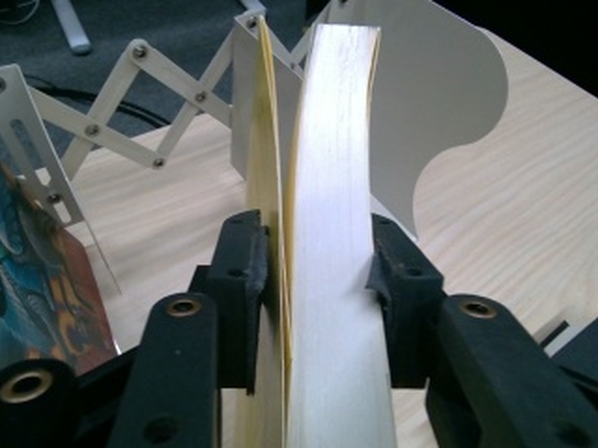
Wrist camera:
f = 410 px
1. Quick one: depth of the spot at <398, 251>? [centimeters] Return JSON.
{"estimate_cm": 9.0}
2. Quick one: depth of the spot at <550, 346>? [centimeters] Return JSON.
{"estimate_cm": 31.3}
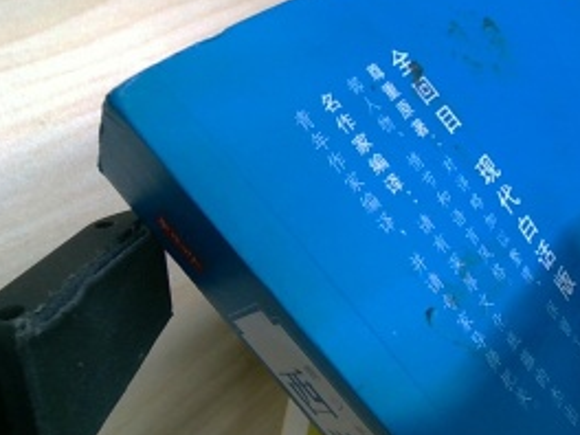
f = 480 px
3. Quick one: depth of the spot at <163, 49>? [centimeters] Return JSON.
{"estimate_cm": 18.2}
4. Quick one: depth of the spot at <462, 36>? [centimeters] Return JSON.
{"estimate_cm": 9.4}
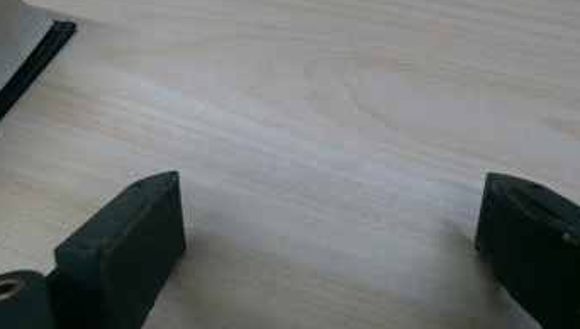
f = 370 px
5. Quick one: depth of the spot at <340, 168>? [centimeters] Return JSON.
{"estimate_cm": 11.2}
6. Quick one: depth of the spot at <139, 273>? [centimeters] Return JSON.
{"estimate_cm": 6.8}
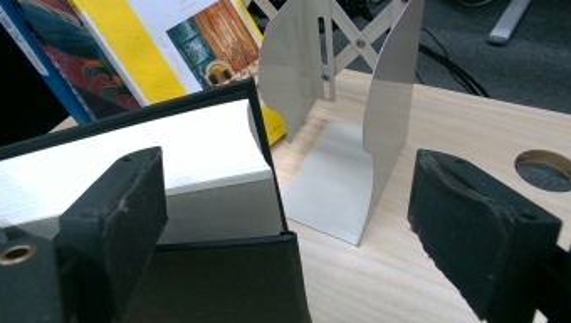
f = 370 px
7. Quick one: depth of the spot at <447, 51>? [centimeters] Return JSON.
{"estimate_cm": 154.8}
8. Quick one: depth of the spot at <519, 293>? [centimeters] Return JSON.
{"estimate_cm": 7.0}
